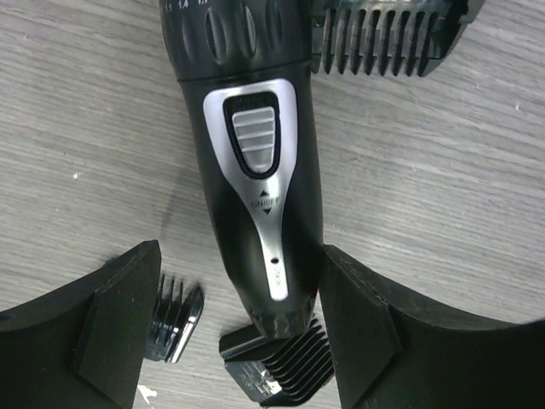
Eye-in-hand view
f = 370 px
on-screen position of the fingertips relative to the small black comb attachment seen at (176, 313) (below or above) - above
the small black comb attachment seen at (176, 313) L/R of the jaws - left
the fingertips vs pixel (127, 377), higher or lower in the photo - higher
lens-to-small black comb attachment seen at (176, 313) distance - 16.9 cm
